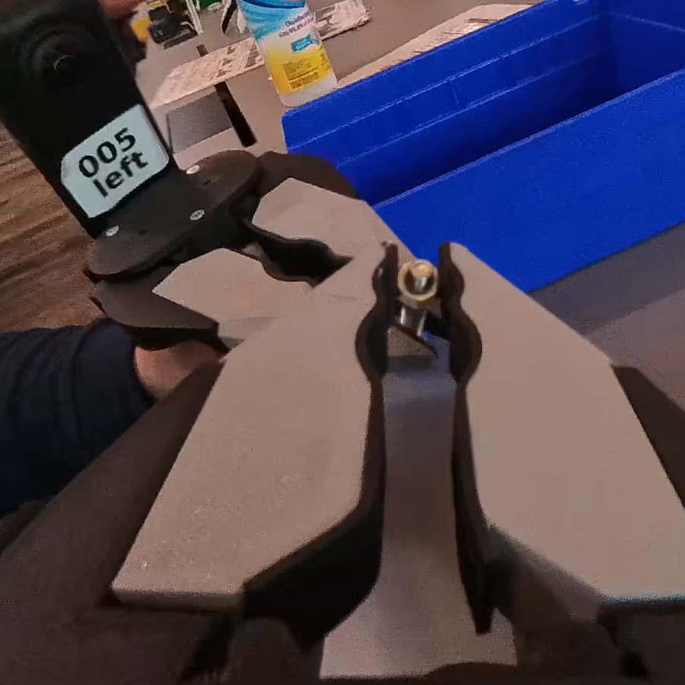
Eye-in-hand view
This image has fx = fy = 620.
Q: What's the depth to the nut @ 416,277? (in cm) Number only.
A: 13
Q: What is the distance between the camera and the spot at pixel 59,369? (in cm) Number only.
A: 37
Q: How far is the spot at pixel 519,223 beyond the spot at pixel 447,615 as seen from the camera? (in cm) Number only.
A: 8
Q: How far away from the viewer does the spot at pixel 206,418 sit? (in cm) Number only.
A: 9
